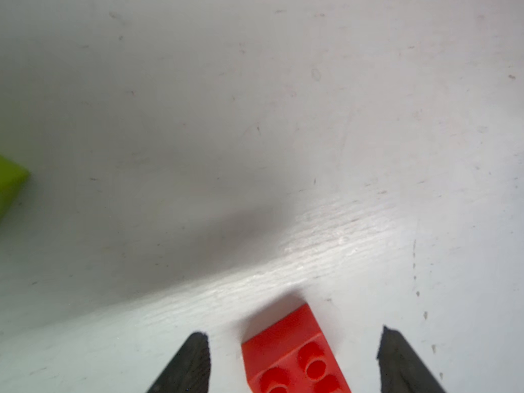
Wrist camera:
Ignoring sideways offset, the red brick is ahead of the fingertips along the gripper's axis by 0.7 inches.
